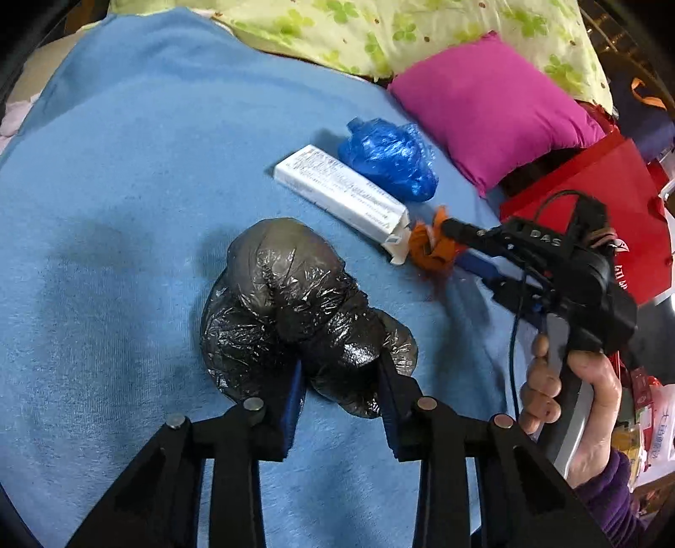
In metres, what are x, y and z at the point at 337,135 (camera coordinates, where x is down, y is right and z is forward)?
(-0.175, 0.000, 0.257)

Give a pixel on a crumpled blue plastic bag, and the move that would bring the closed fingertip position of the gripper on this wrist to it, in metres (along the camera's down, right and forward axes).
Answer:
(388, 155), offset (-0.144, 0.042, 0.058)

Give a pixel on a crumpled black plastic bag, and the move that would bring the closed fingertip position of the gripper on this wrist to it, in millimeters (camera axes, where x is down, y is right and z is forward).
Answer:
[291,304], offset (-29, -18, -25)

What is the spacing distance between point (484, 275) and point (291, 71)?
0.421 meters

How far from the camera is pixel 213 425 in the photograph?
2.60 inches

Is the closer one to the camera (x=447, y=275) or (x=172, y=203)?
(x=172, y=203)

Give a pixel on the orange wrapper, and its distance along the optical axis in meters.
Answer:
[426, 249], 0.202 meters

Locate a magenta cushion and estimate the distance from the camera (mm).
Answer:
(489, 105), 313 mm

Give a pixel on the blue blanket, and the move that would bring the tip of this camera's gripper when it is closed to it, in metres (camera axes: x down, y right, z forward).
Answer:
(126, 210), offset (-0.087, -0.140, -0.006)

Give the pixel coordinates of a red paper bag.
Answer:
[608,202]

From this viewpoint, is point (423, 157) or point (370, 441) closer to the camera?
point (370, 441)

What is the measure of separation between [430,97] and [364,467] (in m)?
0.583

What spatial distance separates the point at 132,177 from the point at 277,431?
0.195 m

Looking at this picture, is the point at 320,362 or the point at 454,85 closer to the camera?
the point at 320,362

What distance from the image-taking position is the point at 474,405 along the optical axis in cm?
18.1

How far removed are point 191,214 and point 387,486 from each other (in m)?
0.215

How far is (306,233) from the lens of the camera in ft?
0.377

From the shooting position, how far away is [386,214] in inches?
7.10

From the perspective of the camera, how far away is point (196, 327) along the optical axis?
0.405 ft

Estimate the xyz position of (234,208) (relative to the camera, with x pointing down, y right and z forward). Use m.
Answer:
(-0.056, -0.071, 0.163)

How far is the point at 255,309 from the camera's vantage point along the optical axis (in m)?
0.105

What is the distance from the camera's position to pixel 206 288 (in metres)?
0.134

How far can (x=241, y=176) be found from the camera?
176 mm
